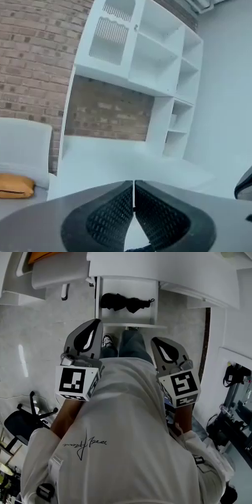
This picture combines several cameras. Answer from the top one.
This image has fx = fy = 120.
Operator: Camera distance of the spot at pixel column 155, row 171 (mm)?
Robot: 719 millimetres, roughly.
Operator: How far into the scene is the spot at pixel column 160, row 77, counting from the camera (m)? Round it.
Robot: 0.99 metres or so.
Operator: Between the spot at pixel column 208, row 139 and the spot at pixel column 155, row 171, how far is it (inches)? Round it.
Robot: The distance is about 30 inches.
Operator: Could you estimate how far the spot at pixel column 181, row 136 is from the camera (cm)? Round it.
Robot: The spot at pixel column 181, row 136 sits about 107 centimetres away.
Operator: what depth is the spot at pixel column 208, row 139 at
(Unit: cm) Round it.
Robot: That's 110 centimetres.
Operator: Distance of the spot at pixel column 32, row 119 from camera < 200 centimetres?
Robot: yes
